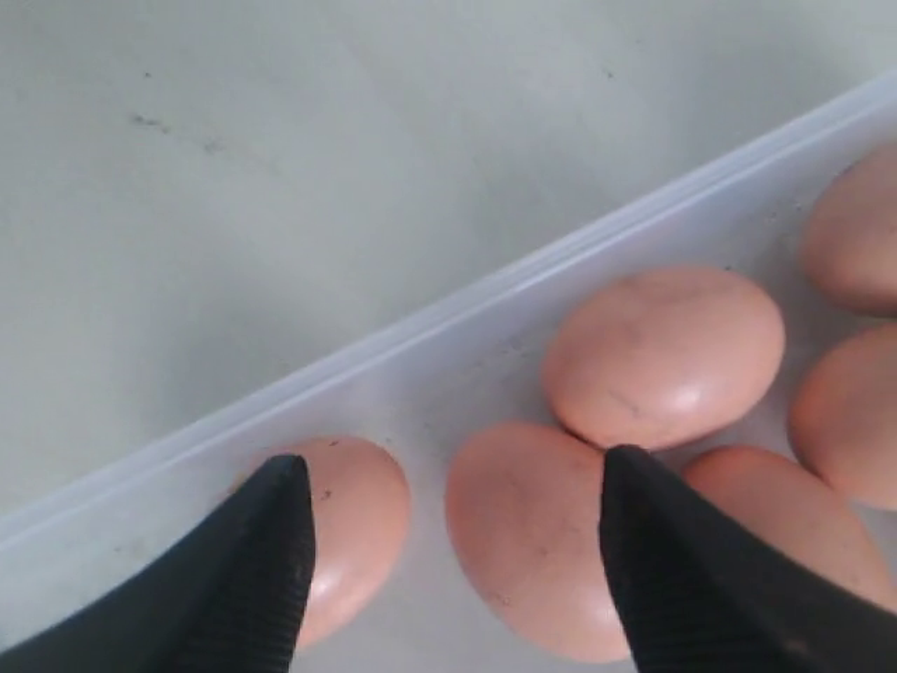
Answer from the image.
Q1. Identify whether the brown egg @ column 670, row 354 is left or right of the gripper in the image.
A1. right

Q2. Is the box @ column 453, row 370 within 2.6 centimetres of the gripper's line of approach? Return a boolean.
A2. true

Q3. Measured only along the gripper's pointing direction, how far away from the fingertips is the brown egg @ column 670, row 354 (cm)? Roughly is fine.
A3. 4 centimetres

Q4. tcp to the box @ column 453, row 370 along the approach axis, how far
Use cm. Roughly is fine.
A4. 8 centimetres

